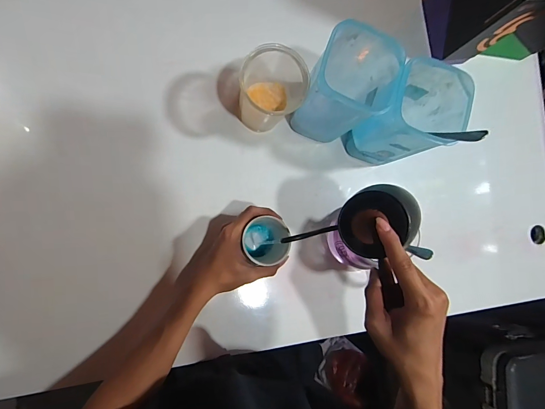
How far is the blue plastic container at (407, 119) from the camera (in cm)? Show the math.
Edge pixels: (342, 137), (473, 105)
Physical span ≈ 19.4 cm
Apparent span = √((473 − 342)² + (137 − 105)²) = 135 px
Focal length ≈ 320 px
Distance from the camera = focal length × physical span ÷ apparent span = 320 × 19.4 ÷ 135 = 46.0 cm
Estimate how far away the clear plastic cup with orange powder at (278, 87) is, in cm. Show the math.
Edge pixels: (267, 43), (267, 131)
Physical span ≈ 12.2 cm
Apparent span = 131 − 43 = 88 px
Distance from the camera = focal length × physical span ÷ apparent span = 320 × 12.2 ÷ 88 = 44.4 cm
